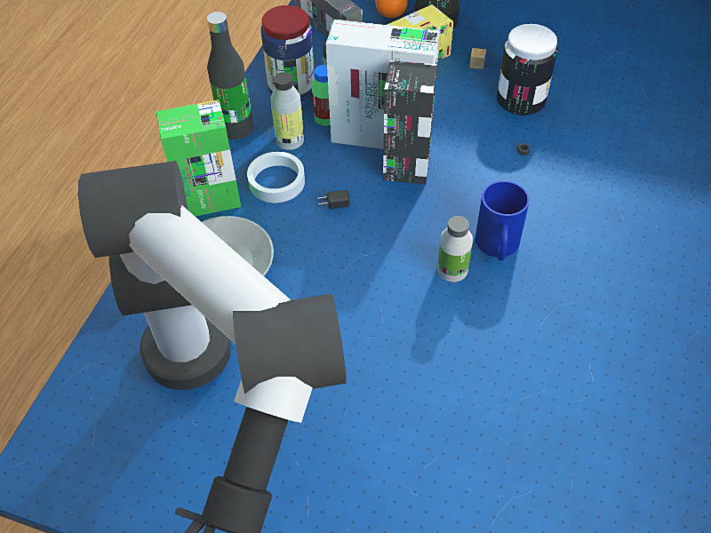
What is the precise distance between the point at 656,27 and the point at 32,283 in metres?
1.68

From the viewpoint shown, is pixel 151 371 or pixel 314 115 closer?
pixel 151 371

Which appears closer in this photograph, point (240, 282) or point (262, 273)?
point (240, 282)

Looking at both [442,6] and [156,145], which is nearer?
[442,6]

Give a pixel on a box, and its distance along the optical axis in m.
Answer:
(367, 75), 1.281 m

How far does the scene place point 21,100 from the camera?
2669 millimetres

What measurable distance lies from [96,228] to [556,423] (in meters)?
0.64

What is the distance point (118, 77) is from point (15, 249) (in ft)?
2.46

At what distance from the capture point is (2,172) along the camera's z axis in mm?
2473

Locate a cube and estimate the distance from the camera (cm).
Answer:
(477, 58), 151.0 cm

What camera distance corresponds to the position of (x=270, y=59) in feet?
4.64

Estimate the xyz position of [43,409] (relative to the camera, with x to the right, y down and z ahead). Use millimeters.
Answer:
(-428, 197, 1113)

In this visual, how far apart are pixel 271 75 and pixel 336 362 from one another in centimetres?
79.1

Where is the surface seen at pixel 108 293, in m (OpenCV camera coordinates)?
(-0.373, 0.041, 1.229)

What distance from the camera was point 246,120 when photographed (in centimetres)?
140.4

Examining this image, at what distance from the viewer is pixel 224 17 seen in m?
1.26

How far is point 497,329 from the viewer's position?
46.44 inches

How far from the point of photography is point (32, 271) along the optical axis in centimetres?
224.3

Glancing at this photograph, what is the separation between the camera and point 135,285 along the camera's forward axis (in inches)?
37.90
